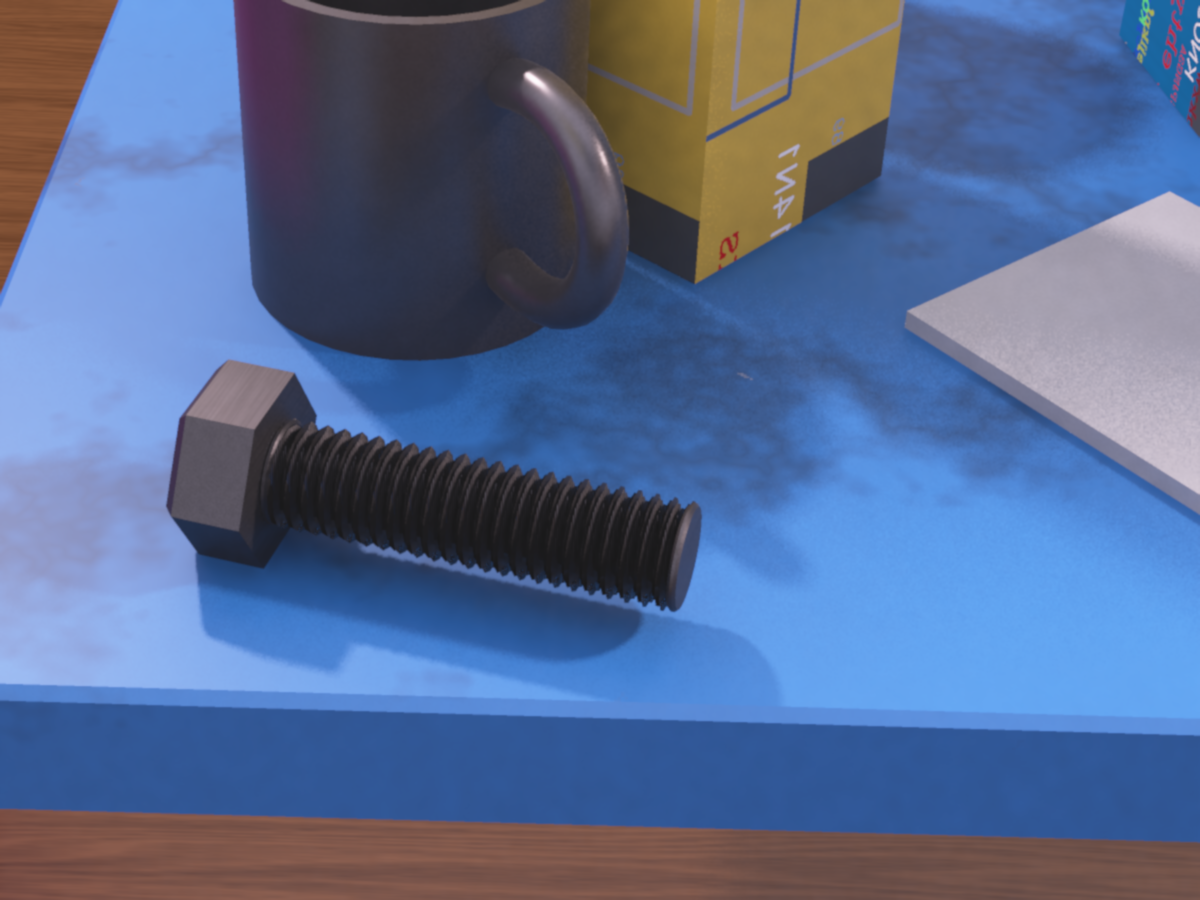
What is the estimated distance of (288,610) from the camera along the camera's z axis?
38.7 cm

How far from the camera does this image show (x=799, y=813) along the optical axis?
0.385m

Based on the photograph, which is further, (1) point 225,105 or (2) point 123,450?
(1) point 225,105

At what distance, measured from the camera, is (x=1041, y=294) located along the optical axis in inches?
18.58

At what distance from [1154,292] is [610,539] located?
0.533 ft

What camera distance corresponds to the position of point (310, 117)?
422mm

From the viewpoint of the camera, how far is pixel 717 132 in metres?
0.457

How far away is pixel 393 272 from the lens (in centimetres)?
43.7

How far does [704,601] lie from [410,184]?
0.101m

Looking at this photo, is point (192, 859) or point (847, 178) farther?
point (192, 859)

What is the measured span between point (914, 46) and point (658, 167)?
5.29 inches

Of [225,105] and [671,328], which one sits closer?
[671,328]

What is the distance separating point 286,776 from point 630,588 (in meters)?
0.068

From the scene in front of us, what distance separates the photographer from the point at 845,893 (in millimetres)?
1308

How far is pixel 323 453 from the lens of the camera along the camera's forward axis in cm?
38.6

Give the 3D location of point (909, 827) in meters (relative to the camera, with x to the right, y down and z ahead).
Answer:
(0.054, 0.066, 0.387)

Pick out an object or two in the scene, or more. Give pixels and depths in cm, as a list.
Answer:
- mug (426, 172): 42.4 cm

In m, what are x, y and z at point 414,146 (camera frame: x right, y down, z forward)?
(-0.035, -0.058, 0.420)
